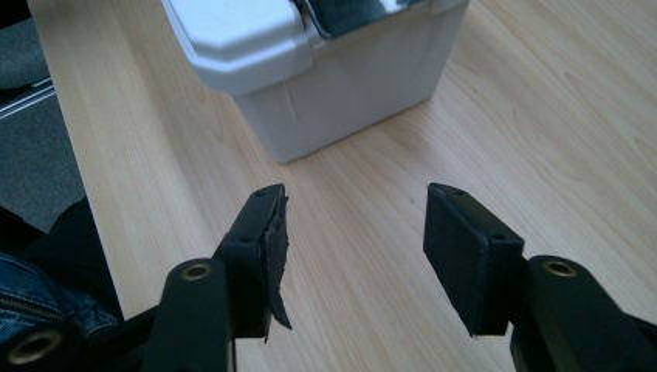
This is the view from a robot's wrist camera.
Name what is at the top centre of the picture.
A pale grey plastic container
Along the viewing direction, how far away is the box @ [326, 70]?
7.7 in
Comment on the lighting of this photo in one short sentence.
The light is soft and fairly dim, with gentle shadows on the table.
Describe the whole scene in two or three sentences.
A black two-jawed gripper is open above a light wood-grain tabletop. A pale grey plastic container with a lighter top and a dark glossy panel stands near the top of the view. At the left, past the table edge, there is grey flooring and part of someone's denim clothing.
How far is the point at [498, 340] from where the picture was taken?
8.7 in
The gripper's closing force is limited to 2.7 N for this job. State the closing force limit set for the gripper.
2.7 N
